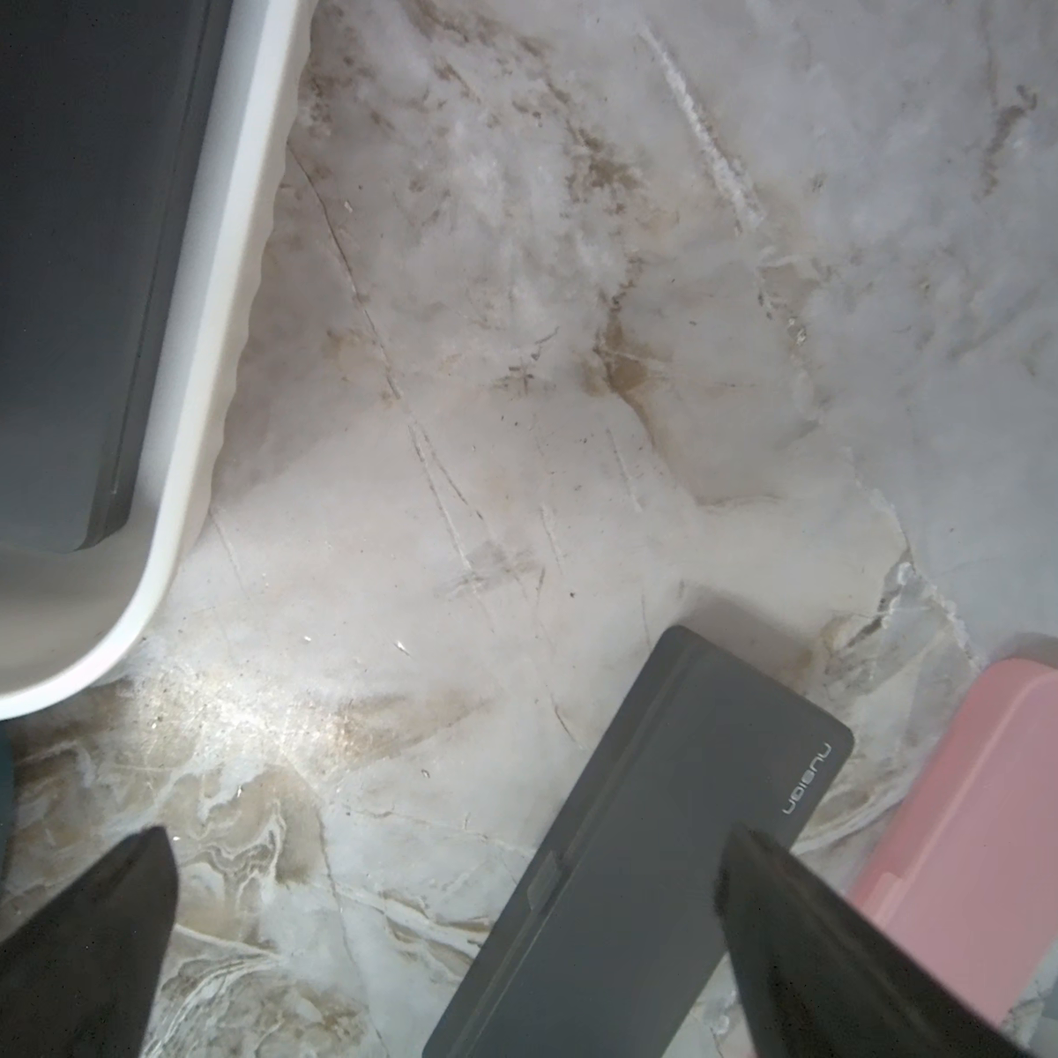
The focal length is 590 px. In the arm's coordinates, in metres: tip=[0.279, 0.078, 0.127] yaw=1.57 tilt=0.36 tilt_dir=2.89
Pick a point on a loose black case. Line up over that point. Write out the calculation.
Loose black case: pixel (622, 869)
Going straight down, the gripper lands at: (424, 637)
Error right in the image ≈ 0.068 m
Error up in the image ≈ -0.071 m
Image right, in the arm's axes = (cos(yaw), sin(yaw)) = (cos(1.57), sin(1.57)) = (0.001, 1.000)
Image up, in the arm's axes = (-sin(yaw), cos(yaw)) = (-1.000, 0.001)
Move = error right × image right + error up × image up = 0.068 × (0.001, 1.000) + (-0.071) × (-1.000, 0.001) = (0.071, 0.068) m
New position = tip + move = (0.279, 0.078) + (0.071, 0.068) = (0.350, 0.146) m
Distance to move = √(0.071² + 0.068²) = 0.098 m
Already lined up (within 0.02 m)? 0.098 ≥ 0.02, so no
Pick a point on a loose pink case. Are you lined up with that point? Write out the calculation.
Loose pink case: pixel (1009, 786)
Going straight down, the gripper lands at: (424, 637)
Error right in the image ≈ 0.224 m
Error up in the image ≈ -0.056 m
Image right, in the arm's axes = (cos(yaw), sin(yaw)) = (cos(1.57), sin(1.57)) = (0.001, 1.000)
Image up, in the arm's axes = (-sin(yaw), cos(yaw)) = (-1.000, 0.001)
Move = error right × image right + error up × image up = 0.224 × (0.001, 1.000) + (-0.056) × (-1.000, 0.001) = (0.056, 0.224) m
New position = tip + move = (0.279, 0.078) + (0.056, 0.224) = (0.335, 0.302) m
Distance to move = √(0.056² + 0.224²) = 0.231 m
Lined up (within 0.02 m)? 0.231 ≥ 0.02, so no
